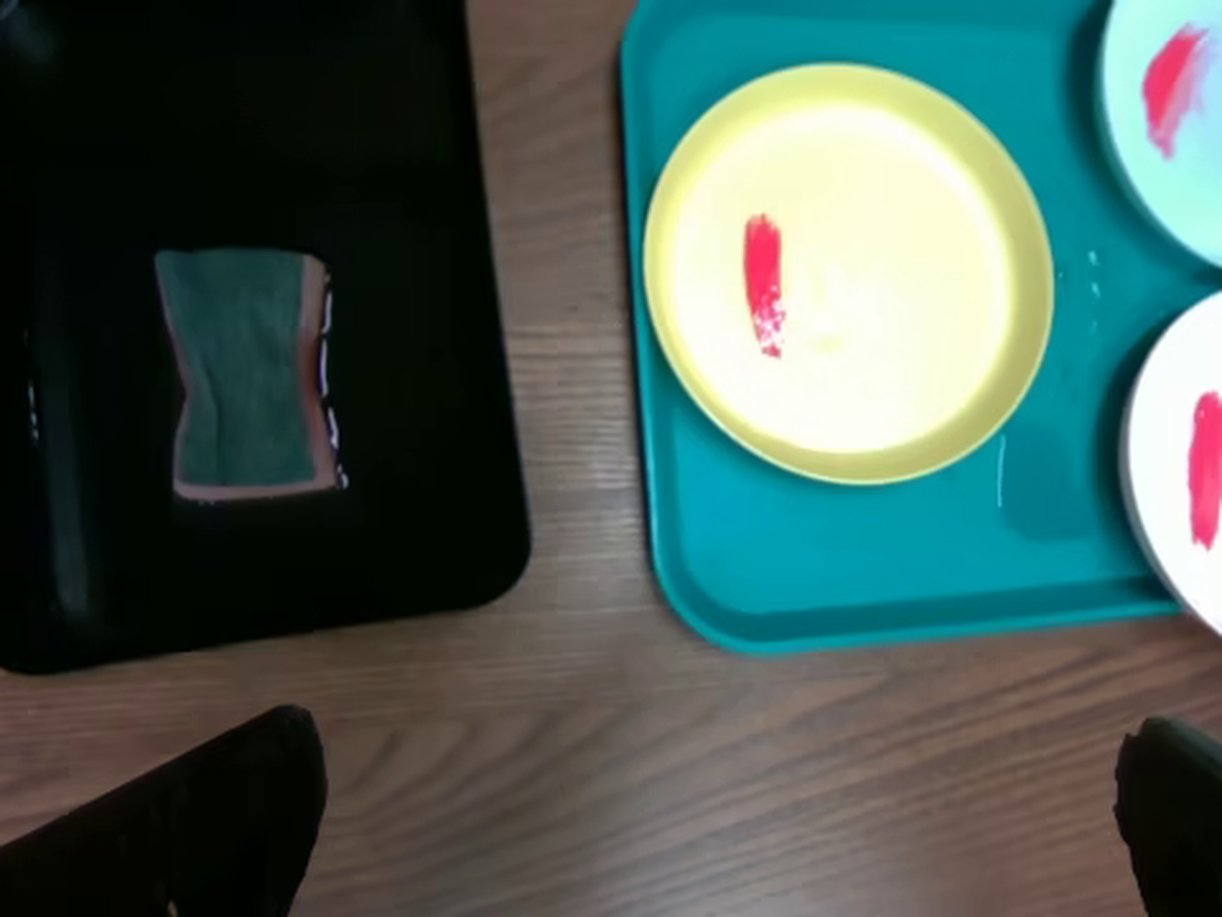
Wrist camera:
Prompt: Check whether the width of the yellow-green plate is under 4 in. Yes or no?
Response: No.

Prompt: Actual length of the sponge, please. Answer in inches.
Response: Around 3.6 in.

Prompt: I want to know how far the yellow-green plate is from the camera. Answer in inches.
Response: Around 14.9 in.

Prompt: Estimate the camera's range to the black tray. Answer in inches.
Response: Around 12.2 in.

